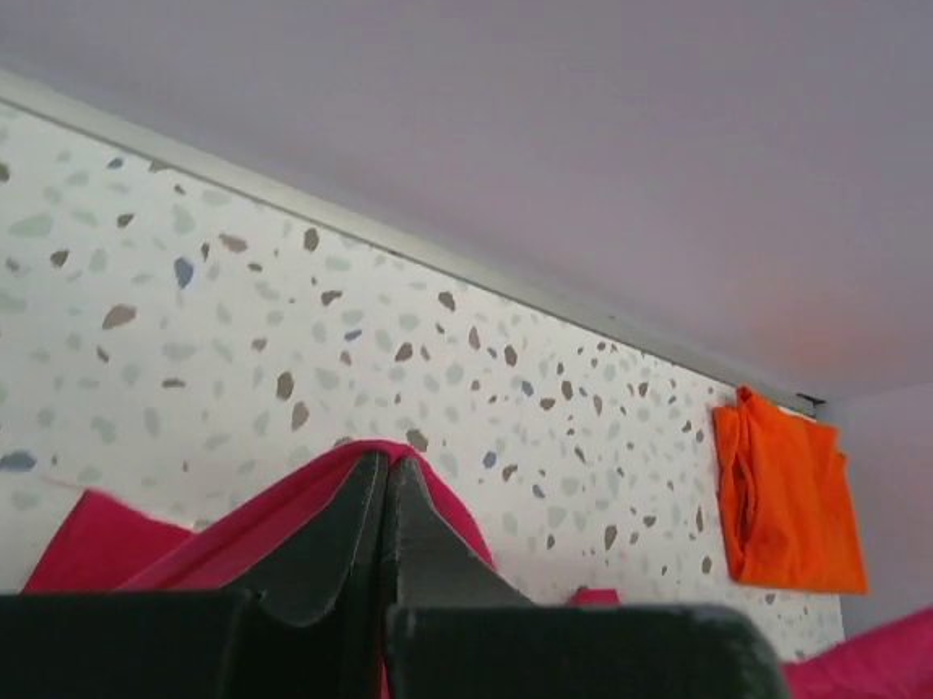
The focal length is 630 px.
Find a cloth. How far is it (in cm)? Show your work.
Location: (787, 510)
Edges: (769, 403), (799, 589)
Span in pixels = sqrt((799 - 769)**2 + (589 - 403)**2) = 188 px
Real span ~ 20.1 cm
Distance = focal length * real span / span in pixels = 630 * 20.1 / 188 = 67.4 cm
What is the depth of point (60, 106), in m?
0.41
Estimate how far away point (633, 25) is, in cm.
34.2
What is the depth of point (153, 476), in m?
0.39
